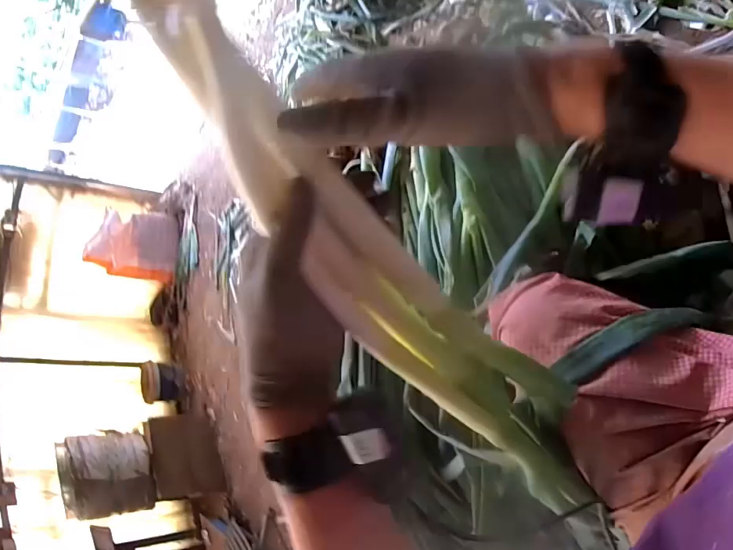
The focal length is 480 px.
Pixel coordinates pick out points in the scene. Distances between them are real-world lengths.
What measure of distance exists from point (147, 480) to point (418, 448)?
245.9 centimetres

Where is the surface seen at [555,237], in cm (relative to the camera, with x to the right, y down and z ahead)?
(27.1, -5.7, 65.9)

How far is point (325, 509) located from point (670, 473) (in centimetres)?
36.6

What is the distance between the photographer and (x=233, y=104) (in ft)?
0.810

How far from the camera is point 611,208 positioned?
0.224 metres

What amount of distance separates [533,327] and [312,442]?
30.4cm

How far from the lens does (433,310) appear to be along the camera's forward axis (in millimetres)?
337

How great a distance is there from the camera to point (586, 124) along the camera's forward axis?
205 millimetres

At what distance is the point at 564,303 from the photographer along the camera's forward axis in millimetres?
485

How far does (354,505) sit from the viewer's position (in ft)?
0.917

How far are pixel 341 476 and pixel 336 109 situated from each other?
0.210 m

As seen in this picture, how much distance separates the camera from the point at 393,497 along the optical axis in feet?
0.914

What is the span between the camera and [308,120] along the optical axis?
22.9 centimetres

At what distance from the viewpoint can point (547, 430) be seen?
461mm

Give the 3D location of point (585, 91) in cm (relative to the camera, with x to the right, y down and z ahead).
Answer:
(9.5, -8.9, 19.6)

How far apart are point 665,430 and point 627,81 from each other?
0.382 m

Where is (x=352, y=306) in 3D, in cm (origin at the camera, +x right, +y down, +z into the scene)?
(-0.9, 2.1, 32.2)
